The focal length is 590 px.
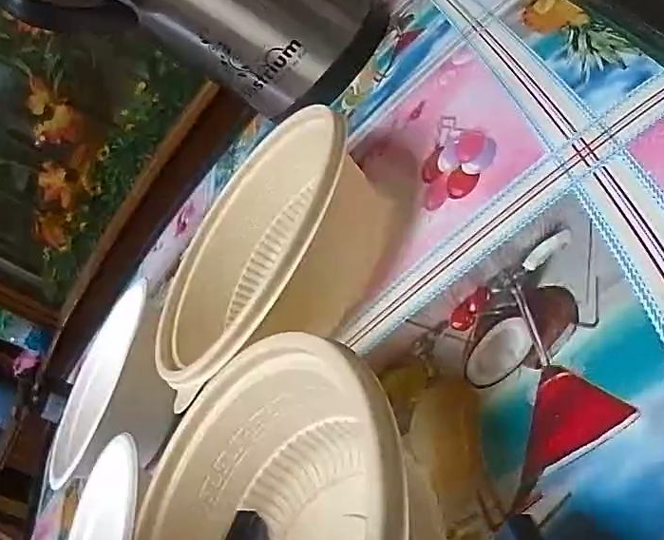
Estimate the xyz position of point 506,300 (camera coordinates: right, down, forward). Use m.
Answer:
(0.053, 0.008, 0.174)

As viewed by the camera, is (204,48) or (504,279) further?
(204,48)

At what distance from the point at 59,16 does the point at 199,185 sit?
30.0 centimetres

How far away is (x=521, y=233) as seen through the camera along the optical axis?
184mm

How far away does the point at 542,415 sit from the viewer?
14.1 cm

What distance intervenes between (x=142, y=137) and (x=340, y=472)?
1.275 metres

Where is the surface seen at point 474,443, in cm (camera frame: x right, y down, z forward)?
(4.0, 4.8, 15.5)

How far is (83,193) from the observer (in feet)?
4.445

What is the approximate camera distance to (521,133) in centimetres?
21.1

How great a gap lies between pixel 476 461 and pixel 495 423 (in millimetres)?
12

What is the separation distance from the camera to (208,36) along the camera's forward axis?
1.252 feet

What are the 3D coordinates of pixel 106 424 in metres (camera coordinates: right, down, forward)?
(-0.123, 0.078, 0.293)

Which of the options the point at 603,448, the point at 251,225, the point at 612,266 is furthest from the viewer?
the point at 251,225

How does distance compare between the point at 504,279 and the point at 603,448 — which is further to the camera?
the point at 504,279

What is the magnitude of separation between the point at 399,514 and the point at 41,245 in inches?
62.96

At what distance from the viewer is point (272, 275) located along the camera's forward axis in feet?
0.661

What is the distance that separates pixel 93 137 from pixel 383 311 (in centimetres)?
126.3

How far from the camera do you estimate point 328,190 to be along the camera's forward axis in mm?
211

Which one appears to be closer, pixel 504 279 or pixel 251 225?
pixel 504 279

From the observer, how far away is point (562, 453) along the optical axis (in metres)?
0.130

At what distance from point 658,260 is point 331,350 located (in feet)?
0.292

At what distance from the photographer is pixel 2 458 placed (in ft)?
5.365

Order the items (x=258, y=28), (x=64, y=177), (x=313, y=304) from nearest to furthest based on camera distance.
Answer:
(x=313, y=304) → (x=258, y=28) → (x=64, y=177)
